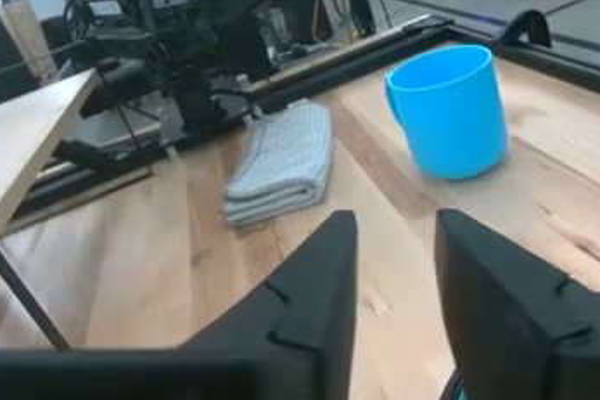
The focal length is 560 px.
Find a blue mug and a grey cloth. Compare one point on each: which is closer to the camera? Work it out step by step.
Blue mug: pixel (452, 153), depth ≈ 44.8 cm
Grey cloth: pixel (279, 180), depth ≈ 50.9 cm
Depths: 44.8 < 50.9
Closer to the camera: blue mug
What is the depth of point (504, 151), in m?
0.464
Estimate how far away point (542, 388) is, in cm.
6.4
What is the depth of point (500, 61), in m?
0.675
